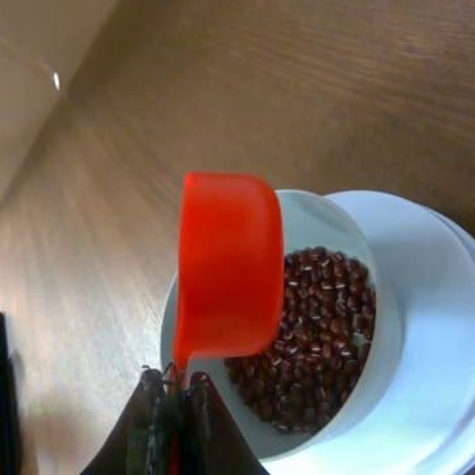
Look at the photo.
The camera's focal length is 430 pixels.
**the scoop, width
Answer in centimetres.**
2.5

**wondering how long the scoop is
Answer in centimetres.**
4.6

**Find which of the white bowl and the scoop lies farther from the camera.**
white bowl

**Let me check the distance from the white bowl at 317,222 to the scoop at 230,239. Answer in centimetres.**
11.9

